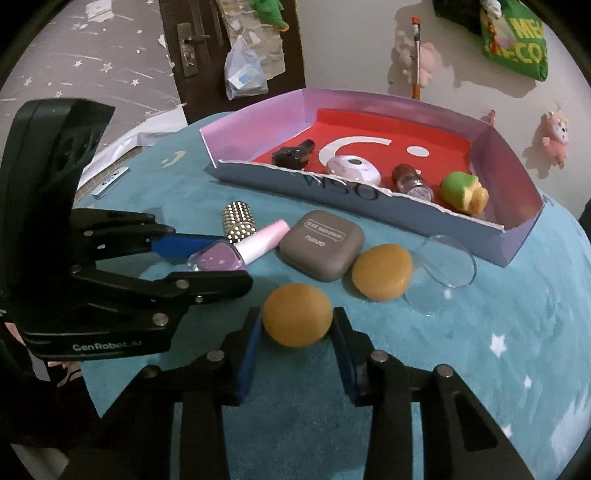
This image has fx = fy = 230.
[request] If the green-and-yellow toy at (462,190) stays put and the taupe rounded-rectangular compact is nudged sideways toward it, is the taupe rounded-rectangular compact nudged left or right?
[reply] right
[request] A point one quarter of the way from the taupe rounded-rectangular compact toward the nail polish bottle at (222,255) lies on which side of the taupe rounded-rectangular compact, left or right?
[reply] left
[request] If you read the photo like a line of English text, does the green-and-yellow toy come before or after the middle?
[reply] after
